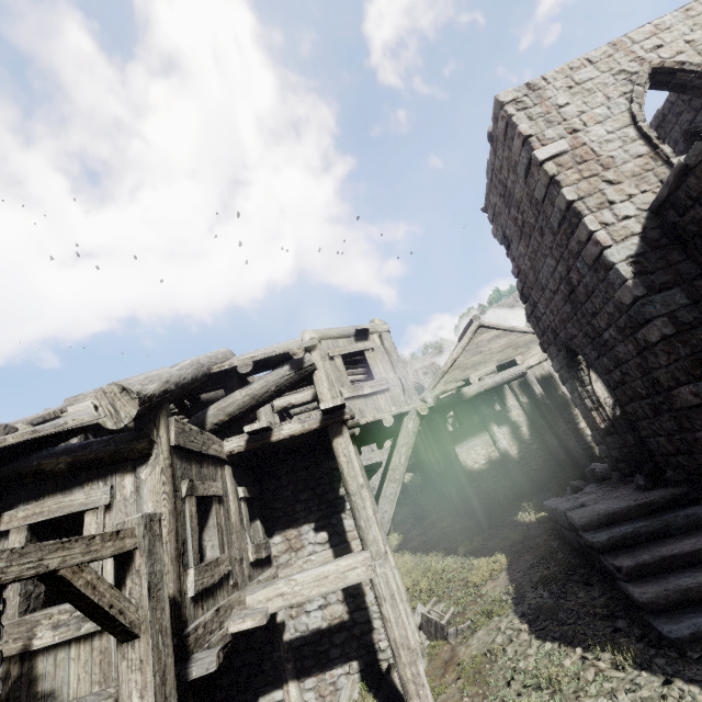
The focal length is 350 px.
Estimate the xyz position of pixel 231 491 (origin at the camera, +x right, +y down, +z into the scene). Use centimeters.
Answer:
(-230, 273, 679)

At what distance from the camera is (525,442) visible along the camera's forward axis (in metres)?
16.6

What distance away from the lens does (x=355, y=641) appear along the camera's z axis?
7559 millimetres

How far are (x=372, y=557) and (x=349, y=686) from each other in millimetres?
3331

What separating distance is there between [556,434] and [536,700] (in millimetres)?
13295

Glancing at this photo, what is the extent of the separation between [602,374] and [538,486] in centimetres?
894

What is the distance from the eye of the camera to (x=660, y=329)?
20.9 ft

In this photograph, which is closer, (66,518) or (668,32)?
(66,518)

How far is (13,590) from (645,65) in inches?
574

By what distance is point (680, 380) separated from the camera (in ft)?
21.1

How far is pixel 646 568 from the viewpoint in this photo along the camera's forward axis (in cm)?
623

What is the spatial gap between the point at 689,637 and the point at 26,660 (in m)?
8.59

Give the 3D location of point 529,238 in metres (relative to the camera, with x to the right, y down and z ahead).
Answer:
(5.16, -3.25, 10.16)

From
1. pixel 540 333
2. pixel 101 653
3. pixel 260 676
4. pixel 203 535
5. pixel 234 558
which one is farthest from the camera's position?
pixel 540 333

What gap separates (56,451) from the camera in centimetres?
470

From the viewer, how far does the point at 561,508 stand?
890 cm

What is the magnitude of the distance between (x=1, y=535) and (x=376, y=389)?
24.8 feet

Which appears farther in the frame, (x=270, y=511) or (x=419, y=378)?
(x=419, y=378)

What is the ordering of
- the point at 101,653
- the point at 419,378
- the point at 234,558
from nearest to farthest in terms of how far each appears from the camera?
the point at 101,653
the point at 234,558
the point at 419,378

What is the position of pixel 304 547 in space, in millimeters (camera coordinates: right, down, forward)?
(-1104, 4663, 8312)

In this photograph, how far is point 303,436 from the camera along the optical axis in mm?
8070

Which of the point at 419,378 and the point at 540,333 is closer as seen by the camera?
the point at 540,333

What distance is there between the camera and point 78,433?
6.33 metres
